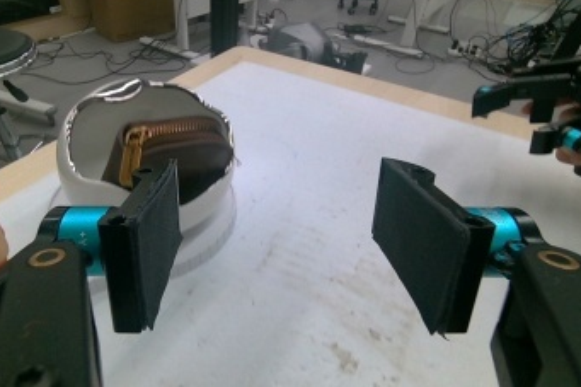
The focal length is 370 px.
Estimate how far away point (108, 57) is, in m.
2.21
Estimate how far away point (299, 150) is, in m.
0.44
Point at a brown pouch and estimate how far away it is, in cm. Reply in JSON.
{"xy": [186, 138], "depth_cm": 23.2}
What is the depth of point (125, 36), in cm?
240.4
